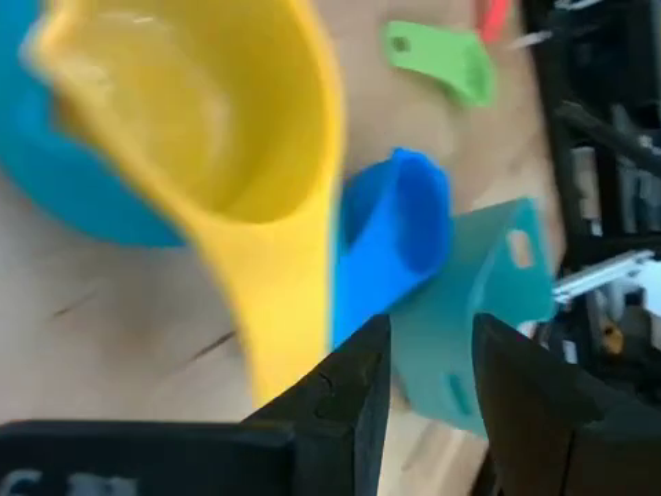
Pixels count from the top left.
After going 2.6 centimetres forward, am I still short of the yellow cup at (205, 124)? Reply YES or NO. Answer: YES
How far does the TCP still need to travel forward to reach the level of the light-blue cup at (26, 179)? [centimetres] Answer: 1.4 centimetres
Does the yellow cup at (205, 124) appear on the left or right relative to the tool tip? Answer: Left
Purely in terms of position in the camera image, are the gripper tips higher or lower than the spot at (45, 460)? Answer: Higher
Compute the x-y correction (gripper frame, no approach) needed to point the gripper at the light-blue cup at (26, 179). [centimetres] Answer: 10.1 centimetres left and 3.5 centimetres up
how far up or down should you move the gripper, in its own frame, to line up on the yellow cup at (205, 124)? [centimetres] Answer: 4.5 centimetres up
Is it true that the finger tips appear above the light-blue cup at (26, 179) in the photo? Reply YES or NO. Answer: NO
